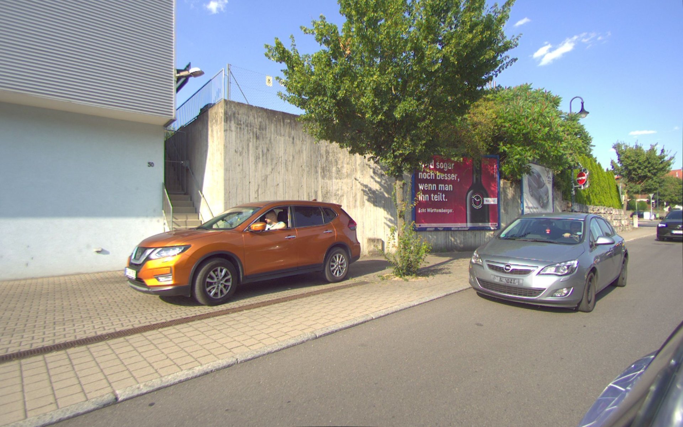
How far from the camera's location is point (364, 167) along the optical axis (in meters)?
12.0

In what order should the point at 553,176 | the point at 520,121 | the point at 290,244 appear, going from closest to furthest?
the point at 290,244
the point at 520,121
the point at 553,176

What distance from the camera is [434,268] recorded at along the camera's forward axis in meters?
8.71

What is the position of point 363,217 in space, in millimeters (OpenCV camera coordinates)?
(913, 263, 11973)

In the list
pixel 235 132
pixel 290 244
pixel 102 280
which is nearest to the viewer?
pixel 290 244

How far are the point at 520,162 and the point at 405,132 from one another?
7.61m

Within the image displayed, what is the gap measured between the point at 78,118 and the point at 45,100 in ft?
2.72

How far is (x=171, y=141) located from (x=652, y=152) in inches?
1473

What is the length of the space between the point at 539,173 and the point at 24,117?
1756cm

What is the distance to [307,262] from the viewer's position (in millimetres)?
6775

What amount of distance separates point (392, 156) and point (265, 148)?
166 inches

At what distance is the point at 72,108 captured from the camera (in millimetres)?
8862

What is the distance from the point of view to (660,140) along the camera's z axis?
31144 mm

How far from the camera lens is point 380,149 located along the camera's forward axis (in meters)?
8.04

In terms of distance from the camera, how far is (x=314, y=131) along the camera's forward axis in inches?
345

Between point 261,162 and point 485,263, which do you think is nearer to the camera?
point 485,263

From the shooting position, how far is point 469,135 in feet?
41.8

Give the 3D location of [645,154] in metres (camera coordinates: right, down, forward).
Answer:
(26.76, -4.61, 30.67)

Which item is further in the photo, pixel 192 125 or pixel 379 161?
pixel 192 125

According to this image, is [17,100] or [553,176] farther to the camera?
[553,176]

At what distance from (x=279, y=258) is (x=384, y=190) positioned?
6.65 meters

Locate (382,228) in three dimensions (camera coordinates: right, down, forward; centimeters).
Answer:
(156, 63, 1216)

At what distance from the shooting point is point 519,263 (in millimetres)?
5292
